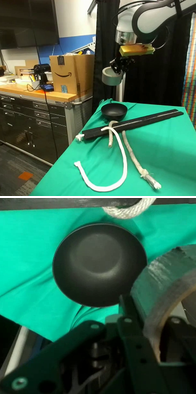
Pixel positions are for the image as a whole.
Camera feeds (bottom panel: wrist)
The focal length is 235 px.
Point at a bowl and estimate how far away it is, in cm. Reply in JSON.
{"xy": [100, 262], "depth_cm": 47.0}
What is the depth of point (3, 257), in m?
0.473
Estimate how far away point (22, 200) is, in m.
0.388
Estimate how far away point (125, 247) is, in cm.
44.8
